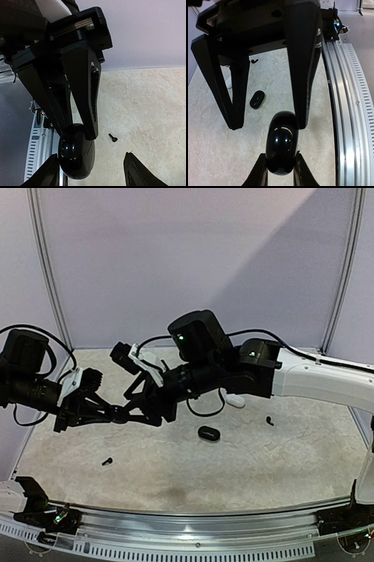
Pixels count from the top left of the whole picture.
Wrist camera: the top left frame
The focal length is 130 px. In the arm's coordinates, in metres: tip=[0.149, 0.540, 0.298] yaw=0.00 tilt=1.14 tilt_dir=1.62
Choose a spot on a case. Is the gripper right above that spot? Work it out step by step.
Case: at (76, 155)
Where the gripper would land: (92, 162)
Error right in the image ≈ -0.010 m
Error up in the image ≈ 0.003 m
Image right, in the arm's axes = (cos(yaw), sin(yaw)) = (cos(0.00), sin(0.00)) = (1.000, 0.000)
Image up, in the arm's axes = (-sin(yaw), cos(yaw)) = (0.000, 1.000)
Move = error right × image right + error up × image up = -0.010 × (1.000, 0.000) + 0.003 × (0.000, 1.000) = (-0.010, 0.003) m
Target = tip + move = (0.149, 0.540) + (-0.010, 0.003) = (0.139, 0.543) m
Distance to move = √((-0.010)² + 0.003²) = 0.010 m
Lined up (within 0.02 m)? 0.010 < 0.02, so yes
